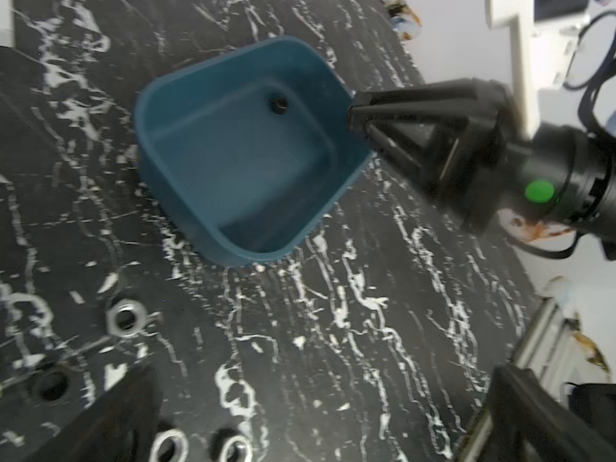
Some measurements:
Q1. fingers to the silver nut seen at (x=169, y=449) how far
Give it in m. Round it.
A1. About 0.21 m.

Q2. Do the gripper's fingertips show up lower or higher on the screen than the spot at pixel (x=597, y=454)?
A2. Higher.

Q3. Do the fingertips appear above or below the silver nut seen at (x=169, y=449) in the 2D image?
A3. Above.

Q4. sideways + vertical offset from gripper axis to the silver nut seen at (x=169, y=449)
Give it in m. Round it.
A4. Left 0.11 m and down 0.17 m.

